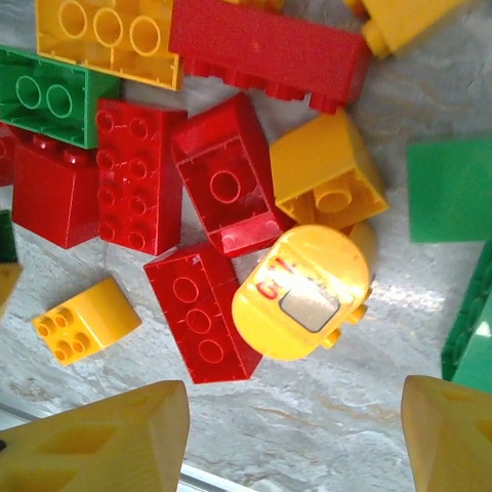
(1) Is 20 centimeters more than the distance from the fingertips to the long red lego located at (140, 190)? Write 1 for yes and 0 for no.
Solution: 1
